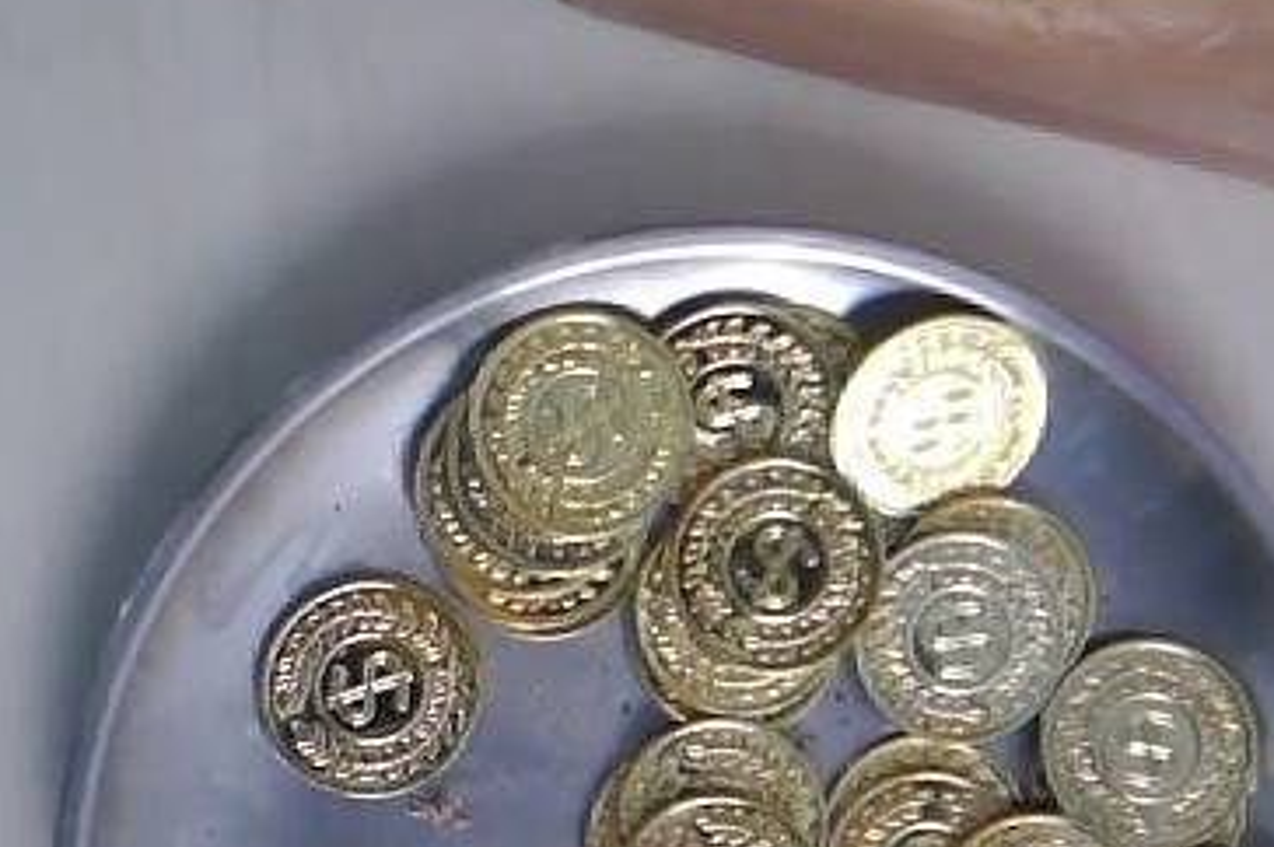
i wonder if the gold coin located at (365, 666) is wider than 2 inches no
